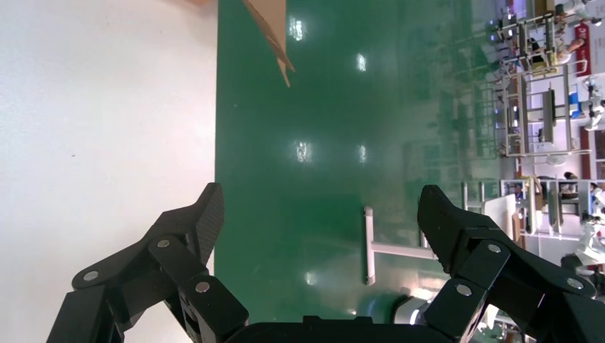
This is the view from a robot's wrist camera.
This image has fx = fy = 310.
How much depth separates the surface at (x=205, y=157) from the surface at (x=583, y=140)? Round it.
3.8 meters
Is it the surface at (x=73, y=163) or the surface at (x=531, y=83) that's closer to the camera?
The surface at (x=73, y=163)
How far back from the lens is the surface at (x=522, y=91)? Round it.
4.3 meters
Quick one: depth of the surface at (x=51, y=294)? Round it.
0.2 meters
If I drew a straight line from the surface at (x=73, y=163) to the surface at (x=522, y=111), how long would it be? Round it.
5.2 meters
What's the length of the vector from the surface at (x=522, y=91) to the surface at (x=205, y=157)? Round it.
5.2 meters
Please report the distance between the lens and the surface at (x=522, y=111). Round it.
4.3 meters
